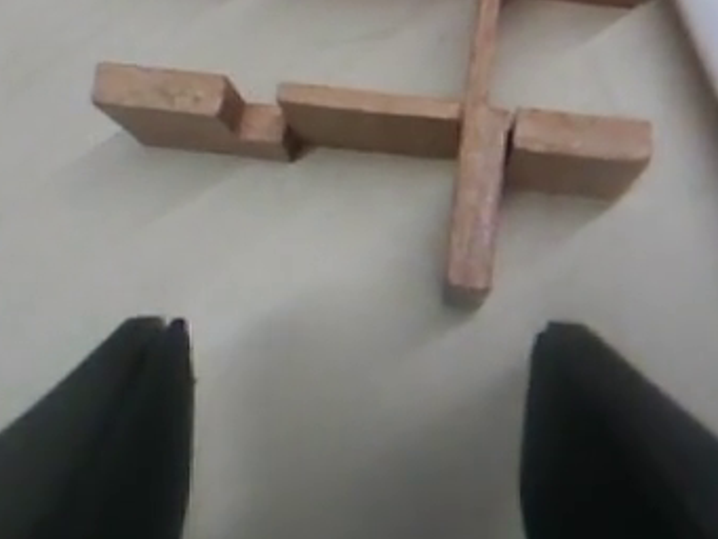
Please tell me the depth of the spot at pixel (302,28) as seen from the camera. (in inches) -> Roughly 6.4 in
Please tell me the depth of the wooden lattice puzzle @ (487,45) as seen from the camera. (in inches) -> Roughly 5.4 in
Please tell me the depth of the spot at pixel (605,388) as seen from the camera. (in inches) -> Roughly 3.9 in
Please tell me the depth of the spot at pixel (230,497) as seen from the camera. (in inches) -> Roughly 6.0 in
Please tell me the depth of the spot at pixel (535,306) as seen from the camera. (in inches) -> Roughly 5.9 in
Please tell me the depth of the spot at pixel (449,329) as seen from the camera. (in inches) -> Roughly 6.0 in
